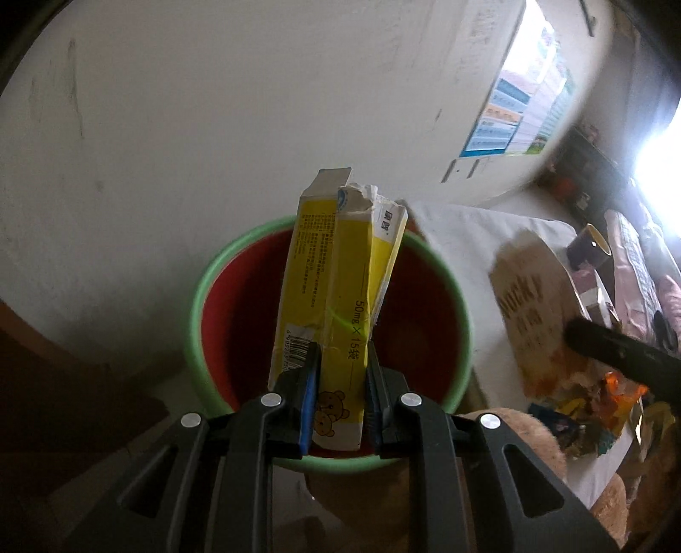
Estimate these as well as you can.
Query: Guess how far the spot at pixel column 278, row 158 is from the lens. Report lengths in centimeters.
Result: 33 cm.
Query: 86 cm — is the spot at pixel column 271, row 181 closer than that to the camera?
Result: Yes.
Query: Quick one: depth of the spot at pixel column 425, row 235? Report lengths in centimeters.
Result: 32 cm.
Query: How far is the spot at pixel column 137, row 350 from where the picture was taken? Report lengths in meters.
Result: 0.41 m.
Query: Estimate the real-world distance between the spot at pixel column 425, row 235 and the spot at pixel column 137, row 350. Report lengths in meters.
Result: 0.58 m.
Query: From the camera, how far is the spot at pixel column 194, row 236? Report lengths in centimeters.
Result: 34 cm.
